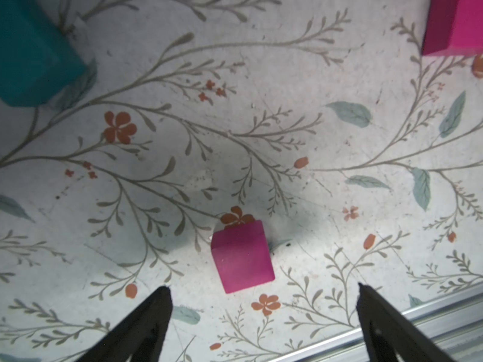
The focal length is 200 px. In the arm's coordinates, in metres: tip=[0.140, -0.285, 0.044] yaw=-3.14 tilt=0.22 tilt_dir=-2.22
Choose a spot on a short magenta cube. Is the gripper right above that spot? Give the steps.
Short magenta cube: pixel (239, 249)
Where the gripper would land: (259, 271)
Error right in the image ≈ -0.010 m
Error up in the image ≈ 0.014 m
Image right, in the arm's axes = (cos(yaw), sin(yaw)) = (cos(-3.14), sin(-3.14)) = (-1.000, -0.002)
Image up, in the arm's axes = (-sin(yaw), cos(yaw)) = (0.002, -1.000)
Move = error right * image right + error up * image up = -0.010 * (-1.000, -0.002) + 0.014 * (0.002, -1.000) = (0.010, -0.014) m
New position = tip + move = (0.140, -0.285) + (0.010, -0.014) = (0.150, -0.299) m
Length of the move = sqrt(0.010^2 + (-0.014)^2) = 0.017 m
Lined up (within 0.02 m)? 0.017 < 0.02, so yes
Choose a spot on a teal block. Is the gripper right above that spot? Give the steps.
Teal block: pixel (26, 61)
Where the gripper would land: (259, 271)
Error right in the image ≈ -0.084 m
Error up in the image ≈ 0.094 m
Image right, in the arm's axes = (cos(yaw), sin(yaw)) = (cos(-3.14), sin(-3.14)) = (-1.000, -0.002)
Image up, in the arm's axes = (-sin(yaw), cos(yaw)) = (0.002, -1.000)
Move = error right * image right + error up * image up = -0.084 * (-1.000, -0.002) + 0.094 * (0.002, -1.000) = (0.084, -0.094) m
New position = tip + move = (0.140, -0.285) + (0.084, -0.094) = (0.224, -0.379) m
Length of the move = sqrt(0.084^2 + (-0.094)^2) = 0.126 m
Lined up (within 0.02 m)? 0.126 >= 0.02, so no
